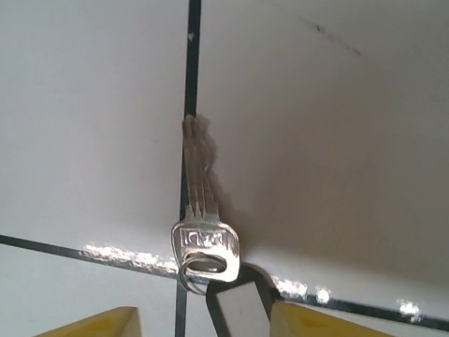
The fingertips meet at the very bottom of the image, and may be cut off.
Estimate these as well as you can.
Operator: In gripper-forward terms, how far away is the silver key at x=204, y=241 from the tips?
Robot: 1.3 inches along the approach axis.
